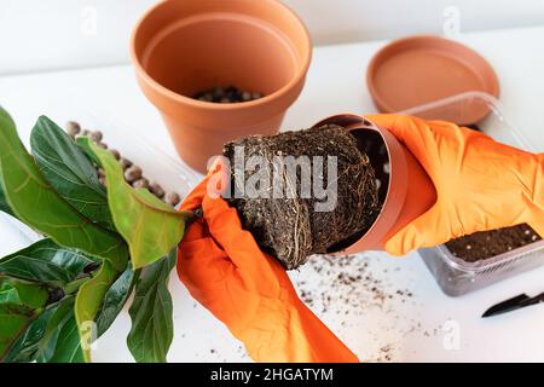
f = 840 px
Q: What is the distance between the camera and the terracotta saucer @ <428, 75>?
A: 102.1 centimeters
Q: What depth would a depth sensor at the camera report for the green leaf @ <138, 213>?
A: 60.0 centimeters
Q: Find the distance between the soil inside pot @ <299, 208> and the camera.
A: 65.9 centimeters
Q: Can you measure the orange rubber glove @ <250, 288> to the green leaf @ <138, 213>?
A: 13.4 centimeters
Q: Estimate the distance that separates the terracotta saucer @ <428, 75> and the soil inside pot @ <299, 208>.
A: 42.8 centimeters
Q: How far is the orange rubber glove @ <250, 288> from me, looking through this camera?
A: 68.9 centimeters
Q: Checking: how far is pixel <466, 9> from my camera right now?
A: 104.0 centimeters
